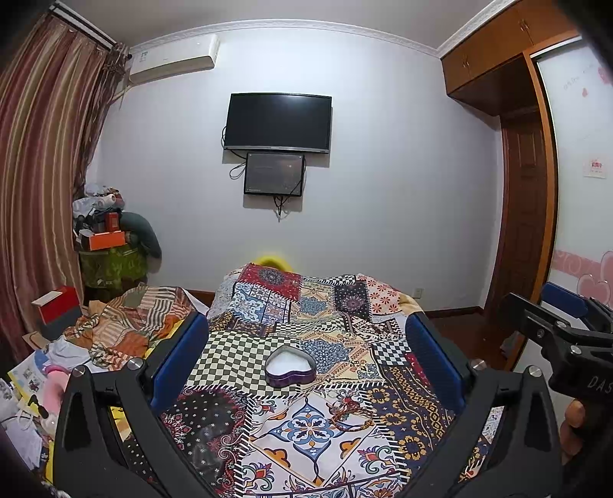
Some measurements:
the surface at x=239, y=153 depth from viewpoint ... 1.532 meters.
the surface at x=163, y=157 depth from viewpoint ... 1.485 meters.
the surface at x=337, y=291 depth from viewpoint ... 0.985 meters.
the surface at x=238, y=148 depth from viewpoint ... 1.474 meters.
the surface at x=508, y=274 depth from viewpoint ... 1.507 meters.
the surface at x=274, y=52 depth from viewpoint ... 1.379 meters.
